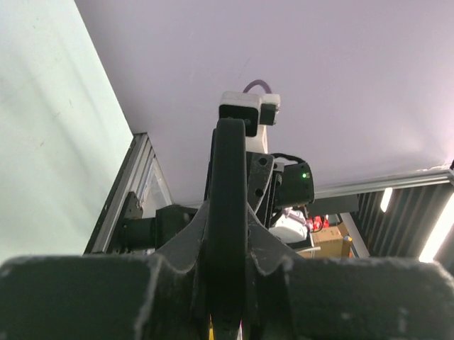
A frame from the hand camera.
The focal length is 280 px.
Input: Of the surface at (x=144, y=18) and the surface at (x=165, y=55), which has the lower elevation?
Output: the surface at (x=144, y=18)
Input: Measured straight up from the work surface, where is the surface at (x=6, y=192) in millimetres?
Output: 0 mm
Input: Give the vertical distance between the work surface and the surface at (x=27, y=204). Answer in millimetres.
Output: 0 mm
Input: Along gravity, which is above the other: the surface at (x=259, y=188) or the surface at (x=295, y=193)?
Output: the surface at (x=295, y=193)
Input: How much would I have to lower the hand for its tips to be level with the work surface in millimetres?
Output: 251 mm
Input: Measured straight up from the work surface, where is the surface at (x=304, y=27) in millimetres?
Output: 425 mm
